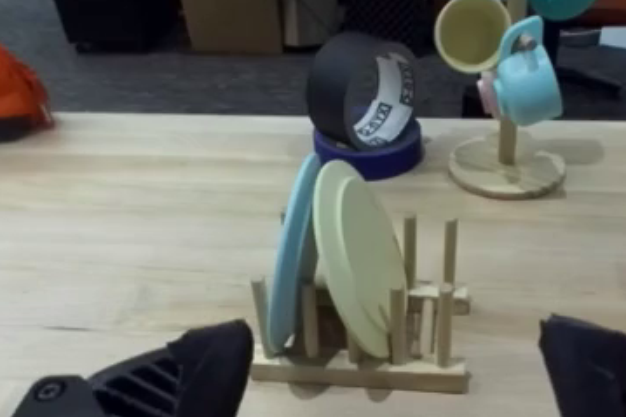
Between the blue mug at 527,86 and the blue plate, which is at greater depth? Reply in plain English. The blue mug, I'd say.
gripper aperture needed for the blue mug at 527,86? A rough figure will do. Reply in plain English. I'd say 41 mm.
What's the end-to-end length of the blue mug at 527,86? A rough figure will do. Reply in plain English. About 68 mm, I think.
